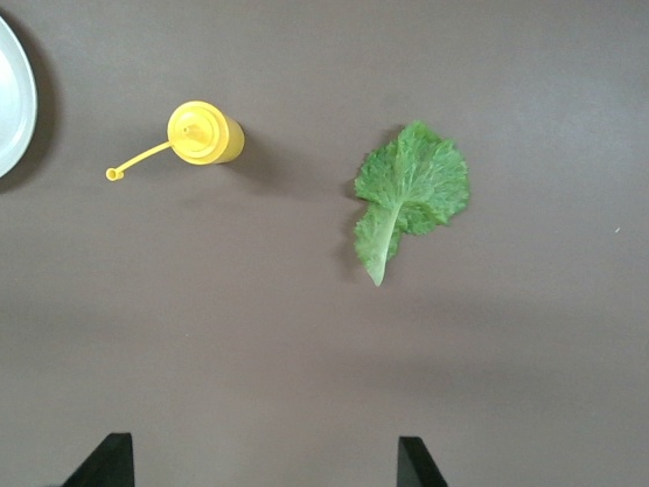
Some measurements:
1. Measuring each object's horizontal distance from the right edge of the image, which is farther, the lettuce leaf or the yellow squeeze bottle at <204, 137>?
the yellow squeeze bottle
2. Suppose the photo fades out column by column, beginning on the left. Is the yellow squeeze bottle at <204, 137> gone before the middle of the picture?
yes
